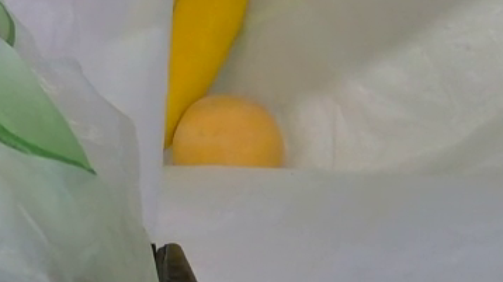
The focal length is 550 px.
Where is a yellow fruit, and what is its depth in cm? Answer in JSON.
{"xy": [224, 129], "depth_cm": 31.0}
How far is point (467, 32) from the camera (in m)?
0.289
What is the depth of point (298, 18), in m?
0.331
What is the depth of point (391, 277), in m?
0.298
